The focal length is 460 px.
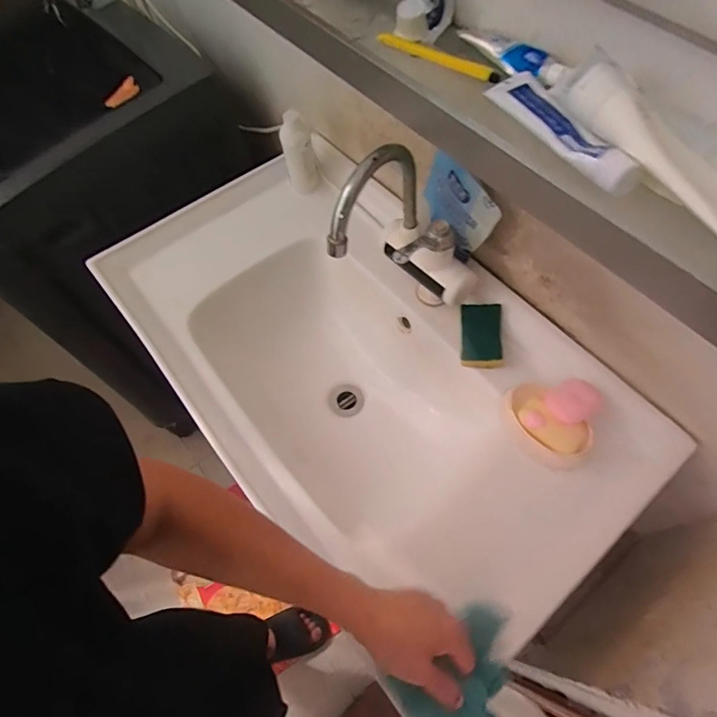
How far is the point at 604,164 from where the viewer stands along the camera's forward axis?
350 mm

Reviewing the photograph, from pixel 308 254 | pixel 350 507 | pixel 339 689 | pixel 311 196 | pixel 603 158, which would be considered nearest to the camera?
pixel 603 158

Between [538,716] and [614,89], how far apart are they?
123.1 cm

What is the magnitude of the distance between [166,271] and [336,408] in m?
0.382

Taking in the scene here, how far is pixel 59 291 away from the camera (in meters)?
0.812

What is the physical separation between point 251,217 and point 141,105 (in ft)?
0.970

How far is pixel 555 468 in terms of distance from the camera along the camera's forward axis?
1.858 ft

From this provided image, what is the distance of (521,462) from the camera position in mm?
554

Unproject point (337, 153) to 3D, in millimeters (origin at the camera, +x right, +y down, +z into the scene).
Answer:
(-37, -375, 853)

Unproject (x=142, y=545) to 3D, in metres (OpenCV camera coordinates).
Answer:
(-0.175, 0.152, 0.379)

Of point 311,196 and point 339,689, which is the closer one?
point 311,196

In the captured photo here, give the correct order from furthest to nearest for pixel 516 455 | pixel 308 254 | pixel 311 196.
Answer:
pixel 311 196
pixel 308 254
pixel 516 455

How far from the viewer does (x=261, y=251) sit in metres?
0.875

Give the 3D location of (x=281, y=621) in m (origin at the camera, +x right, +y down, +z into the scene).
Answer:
(-0.200, 0.685, 1.196)

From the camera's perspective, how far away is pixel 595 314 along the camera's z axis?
593mm

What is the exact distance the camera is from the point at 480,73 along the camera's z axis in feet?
1.445

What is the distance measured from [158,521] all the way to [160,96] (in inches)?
32.45

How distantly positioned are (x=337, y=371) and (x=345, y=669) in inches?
31.86

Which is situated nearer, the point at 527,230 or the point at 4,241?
the point at 527,230

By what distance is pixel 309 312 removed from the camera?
82.8 centimetres

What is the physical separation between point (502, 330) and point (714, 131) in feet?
1.113

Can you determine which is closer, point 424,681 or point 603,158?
point 603,158

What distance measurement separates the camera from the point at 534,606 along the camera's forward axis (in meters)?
0.482
